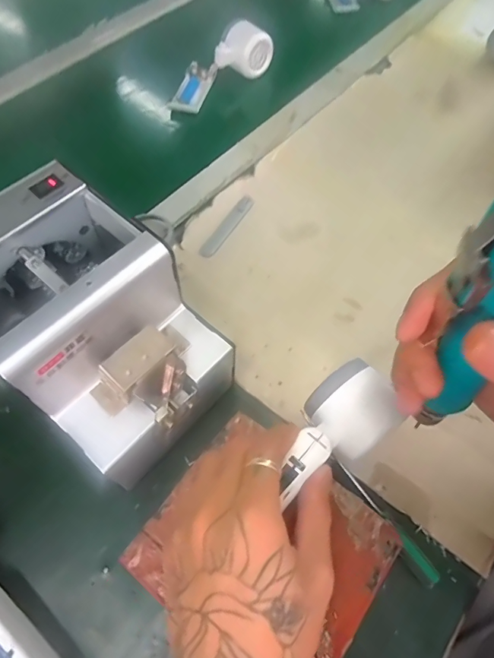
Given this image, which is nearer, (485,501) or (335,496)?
(335,496)

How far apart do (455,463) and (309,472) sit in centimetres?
15.6

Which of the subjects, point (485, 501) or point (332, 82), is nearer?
point (485, 501)

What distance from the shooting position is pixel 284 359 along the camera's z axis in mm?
398

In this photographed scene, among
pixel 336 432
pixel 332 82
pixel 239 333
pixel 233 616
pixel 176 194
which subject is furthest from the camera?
pixel 332 82

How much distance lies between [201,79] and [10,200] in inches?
16.45

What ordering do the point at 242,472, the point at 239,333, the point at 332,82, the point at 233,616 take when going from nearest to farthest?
the point at 233,616
the point at 242,472
the point at 239,333
the point at 332,82

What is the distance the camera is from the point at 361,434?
29.2cm

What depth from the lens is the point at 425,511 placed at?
1.085ft

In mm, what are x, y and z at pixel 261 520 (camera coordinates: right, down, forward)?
(7, 95, 214)

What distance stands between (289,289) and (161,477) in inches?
8.49

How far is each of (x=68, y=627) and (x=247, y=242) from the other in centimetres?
36.5

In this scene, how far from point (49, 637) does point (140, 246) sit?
271 mm

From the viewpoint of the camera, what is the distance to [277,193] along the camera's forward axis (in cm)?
49.5

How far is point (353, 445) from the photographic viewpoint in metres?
0.292

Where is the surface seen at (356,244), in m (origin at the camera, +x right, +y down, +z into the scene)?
(0.119, -0.092, 0.467)

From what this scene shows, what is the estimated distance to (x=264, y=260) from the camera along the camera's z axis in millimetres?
453

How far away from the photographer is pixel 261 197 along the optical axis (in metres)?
0.490

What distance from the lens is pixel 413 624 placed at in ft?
0.982

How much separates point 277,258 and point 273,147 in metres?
0.178

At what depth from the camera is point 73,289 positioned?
0.835 feet

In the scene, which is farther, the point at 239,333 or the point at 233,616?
the point at 239,333

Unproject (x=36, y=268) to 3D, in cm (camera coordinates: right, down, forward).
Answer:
(-13.8, -3.9, 28.0)
